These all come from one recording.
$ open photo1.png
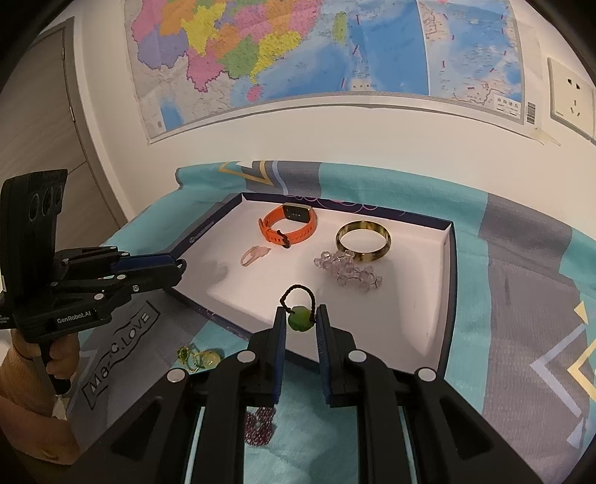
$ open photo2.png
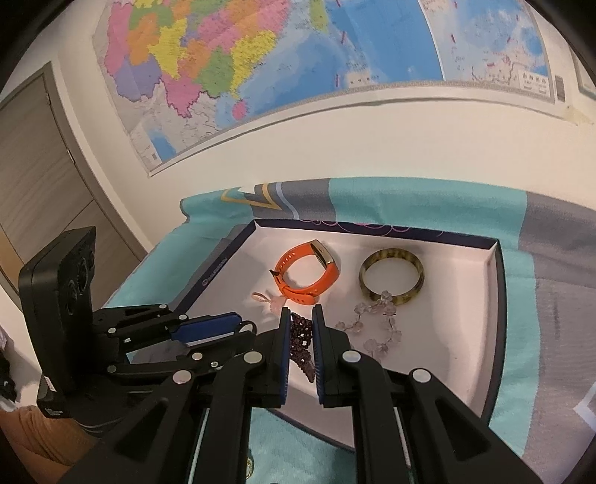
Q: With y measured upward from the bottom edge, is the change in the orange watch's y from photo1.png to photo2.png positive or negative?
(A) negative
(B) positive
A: A
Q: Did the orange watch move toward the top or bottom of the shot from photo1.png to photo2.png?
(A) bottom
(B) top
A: A
